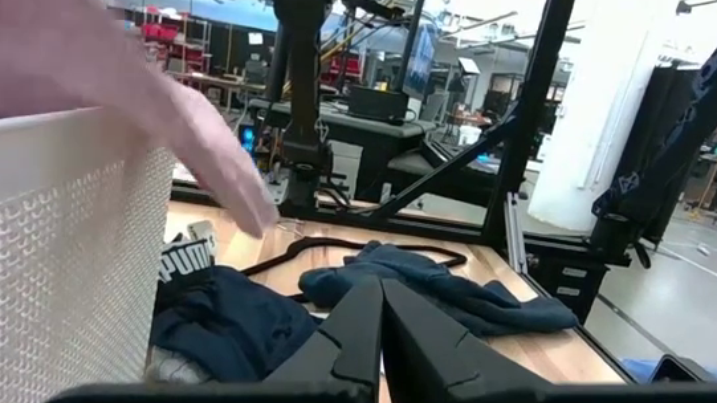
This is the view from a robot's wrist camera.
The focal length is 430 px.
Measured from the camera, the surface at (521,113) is 0.751 m away.
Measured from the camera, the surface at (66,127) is 0.149 m away.
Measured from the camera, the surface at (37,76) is 0.159 m away.
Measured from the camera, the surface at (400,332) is 0.081 m away.
